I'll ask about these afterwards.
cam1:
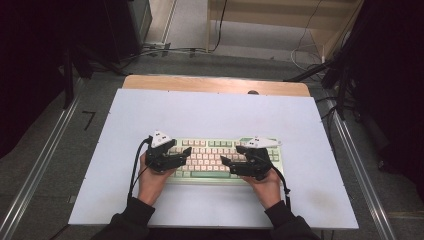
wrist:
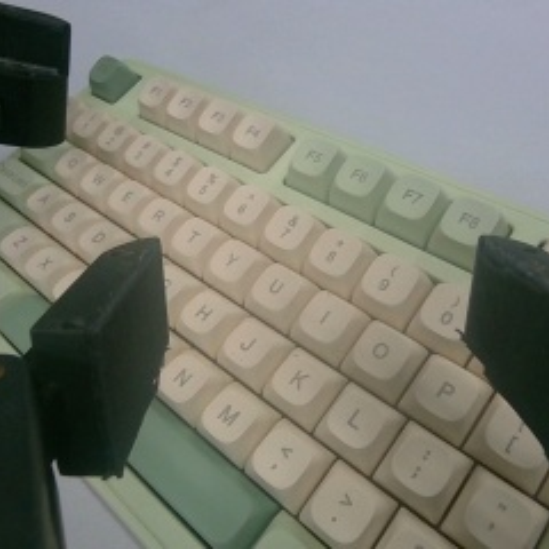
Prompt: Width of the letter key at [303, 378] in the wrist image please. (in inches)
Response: about 0.7 inches

